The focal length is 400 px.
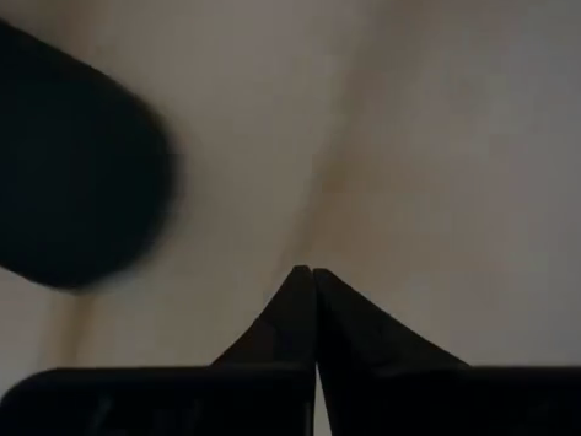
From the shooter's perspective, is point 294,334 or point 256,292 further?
point 256,292

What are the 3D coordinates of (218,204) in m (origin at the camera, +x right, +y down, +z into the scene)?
(-0.029, -0.005, 0.158)

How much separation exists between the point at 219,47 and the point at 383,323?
0.124 meters

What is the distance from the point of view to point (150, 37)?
0.155 metres

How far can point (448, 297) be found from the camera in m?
0.149

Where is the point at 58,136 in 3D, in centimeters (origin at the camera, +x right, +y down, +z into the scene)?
(-8.9, -3.1, 14.9)

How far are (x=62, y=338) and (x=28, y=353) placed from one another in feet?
0.064

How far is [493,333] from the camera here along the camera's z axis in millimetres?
148

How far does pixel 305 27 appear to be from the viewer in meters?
0.147

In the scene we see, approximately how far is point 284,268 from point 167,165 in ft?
0.205

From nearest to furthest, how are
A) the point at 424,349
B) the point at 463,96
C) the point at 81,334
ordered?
the point at 424,349 → the point at 463,96 → the point at 81,334

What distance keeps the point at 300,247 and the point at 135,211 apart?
6.6 centimetres

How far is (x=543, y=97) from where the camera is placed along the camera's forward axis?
139 millimetres

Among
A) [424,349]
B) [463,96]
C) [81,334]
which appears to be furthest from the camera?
[81,334]

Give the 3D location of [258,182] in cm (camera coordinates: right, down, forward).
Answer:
(-1.3, -1.4, 15.5)

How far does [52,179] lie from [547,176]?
0.181 m

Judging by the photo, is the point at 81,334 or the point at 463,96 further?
the point at 81,334

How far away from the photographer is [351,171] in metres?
0.150

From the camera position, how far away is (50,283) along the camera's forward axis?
15.8cm

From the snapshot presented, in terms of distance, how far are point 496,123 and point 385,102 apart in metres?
0.039

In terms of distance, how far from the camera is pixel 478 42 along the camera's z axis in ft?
0.459

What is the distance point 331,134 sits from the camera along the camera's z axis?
149 mm
